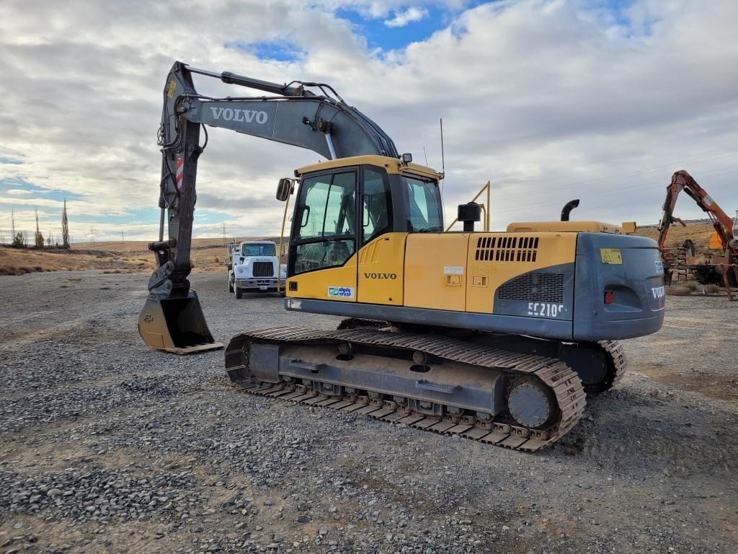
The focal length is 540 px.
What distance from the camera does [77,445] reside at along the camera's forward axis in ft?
17.2

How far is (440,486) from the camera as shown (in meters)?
4.47

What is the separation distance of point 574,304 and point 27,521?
480cm

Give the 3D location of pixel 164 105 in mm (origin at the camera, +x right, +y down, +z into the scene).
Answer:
(-3755, -3146, 9938)

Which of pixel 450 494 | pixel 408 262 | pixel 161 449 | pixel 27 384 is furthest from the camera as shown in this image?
pixel 27 384

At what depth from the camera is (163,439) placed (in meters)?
5.41

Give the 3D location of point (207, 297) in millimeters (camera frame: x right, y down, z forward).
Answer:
(-6228, 794, 20906)

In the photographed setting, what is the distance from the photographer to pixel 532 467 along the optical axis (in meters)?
4.92

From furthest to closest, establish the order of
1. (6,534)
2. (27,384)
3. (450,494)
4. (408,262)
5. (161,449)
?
(27,384) > (408,262) > (161,449) > (450,494) > (6,534)

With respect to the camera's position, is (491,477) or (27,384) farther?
(27,384)

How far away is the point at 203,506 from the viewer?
4.04m

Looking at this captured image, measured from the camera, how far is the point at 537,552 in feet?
11.6

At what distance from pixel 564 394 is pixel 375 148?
3.75m

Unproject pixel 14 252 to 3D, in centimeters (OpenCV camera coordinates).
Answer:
(-3487, -244, 5312)

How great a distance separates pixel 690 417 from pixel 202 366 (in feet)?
22.7

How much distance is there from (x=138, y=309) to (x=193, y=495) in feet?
44.9

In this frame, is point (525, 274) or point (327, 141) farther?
point (327, 141)

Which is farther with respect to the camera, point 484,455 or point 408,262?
point 408,262

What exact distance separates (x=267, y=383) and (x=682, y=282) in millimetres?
22673

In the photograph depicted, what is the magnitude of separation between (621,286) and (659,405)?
8.11ft

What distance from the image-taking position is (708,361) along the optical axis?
9.45 m

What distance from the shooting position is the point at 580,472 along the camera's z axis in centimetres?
483

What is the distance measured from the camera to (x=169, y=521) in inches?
150
